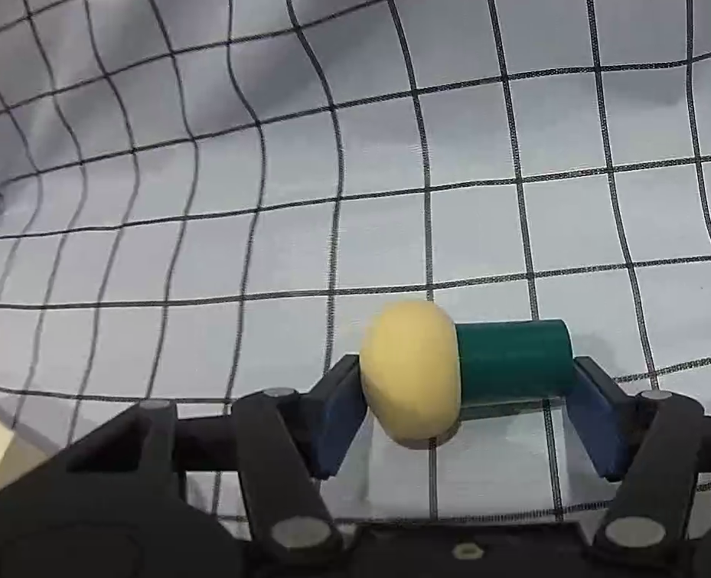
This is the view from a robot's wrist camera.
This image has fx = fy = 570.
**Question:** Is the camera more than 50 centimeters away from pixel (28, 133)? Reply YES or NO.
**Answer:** NO

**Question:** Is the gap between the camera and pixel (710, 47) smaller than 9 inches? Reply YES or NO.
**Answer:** YES

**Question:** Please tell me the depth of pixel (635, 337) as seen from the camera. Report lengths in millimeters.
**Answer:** 155 millimeters

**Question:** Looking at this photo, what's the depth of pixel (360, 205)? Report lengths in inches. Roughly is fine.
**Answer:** 8 inches

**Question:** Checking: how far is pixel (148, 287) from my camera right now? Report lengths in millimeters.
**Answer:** 207 millimeters

